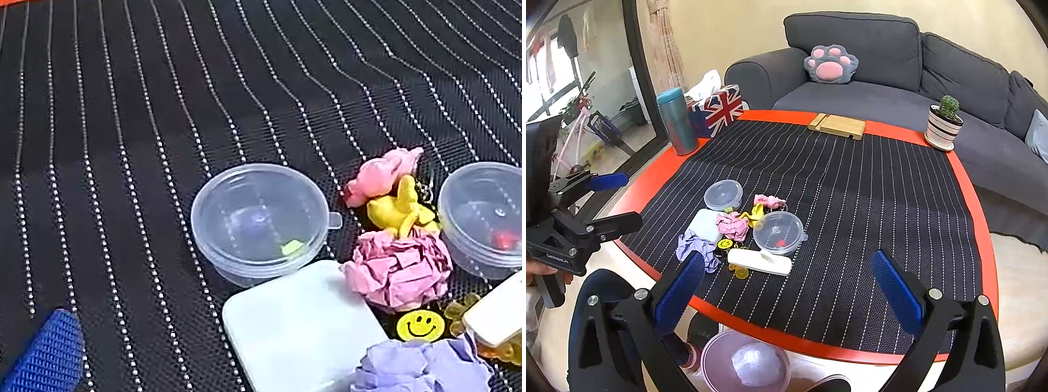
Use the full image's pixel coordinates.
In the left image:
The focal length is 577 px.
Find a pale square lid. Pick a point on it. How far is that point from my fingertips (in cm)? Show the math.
Where the fingertips would meet: pixel (318, 302), depth ≈ 13.1 cm
Pale square lid: pixel (305, 349), depth ≈ 21.7 cm
Ahead = object depth − fingertip depth = 21.7 − 13.1 = 8.6 cm
Right of the fingertips ≈ -0.5 cm
Down from the fingertips ≈ 4.3 cm
Straight-line distance = √(ahead² + right² + down²) = √(8.6² + (-0.5)² + 4.3²) = 9.6 cm
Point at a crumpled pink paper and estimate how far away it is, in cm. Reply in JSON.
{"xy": [399, 269], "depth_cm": 22.2}
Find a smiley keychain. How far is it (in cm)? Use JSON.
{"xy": [419, 325], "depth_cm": 22.7}
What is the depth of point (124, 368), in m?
0.22
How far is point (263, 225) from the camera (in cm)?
25.1
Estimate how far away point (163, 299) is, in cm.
24.3
